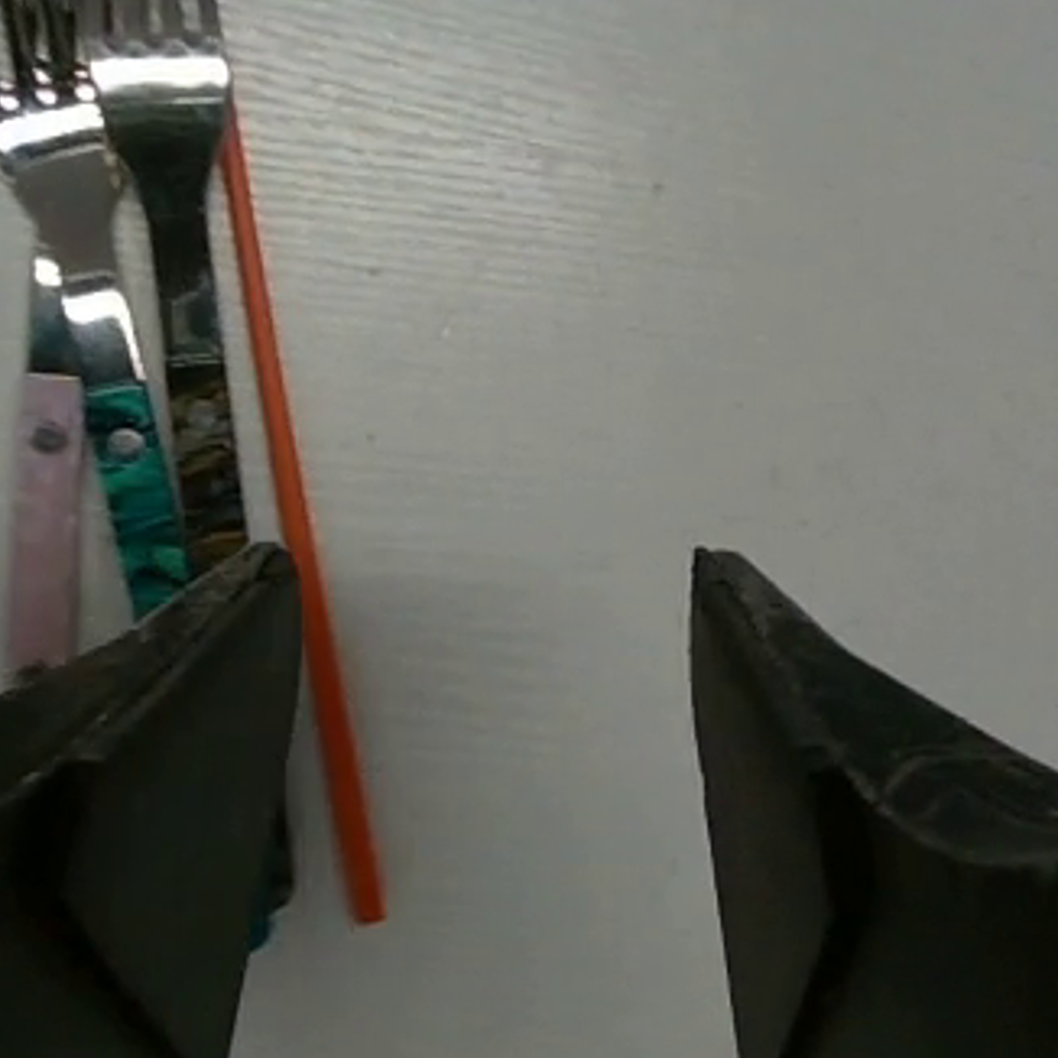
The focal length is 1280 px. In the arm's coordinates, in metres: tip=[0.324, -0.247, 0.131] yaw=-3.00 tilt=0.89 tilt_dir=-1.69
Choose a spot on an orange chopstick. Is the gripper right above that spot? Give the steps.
Orange chopstick: at (326, 679)
Spot straight below the gripper: (344, 495)
Gap right in the image ≈ -0.004 m
Gap up in the image ≈ -0.038 m
Image right, in the arm's axes = (cos(yaw), sin(yaw)) = (cos(-3.00), sin(-3.00)) = (-0.990, -0.141)
Image up, in the arm's axes = (-sin(yaw), cos(yaw)) = (0.141, -0.990)
Move = gap right × image right + gap up × image up = -0.004 × (-0.990, -0.141) + (-0.038) × (0.141, -0.990) = (-0.001, 0.038) m
New position = tip + move = (0.324, -0.247) + (-0.001, 0.038) = (0.323, -0.209) m
Length of the move = √((-0.001)² + 0.038²) = 0.038 m
Lined up (within 0.02 m)? 0.038 ≥ 0.02, so no
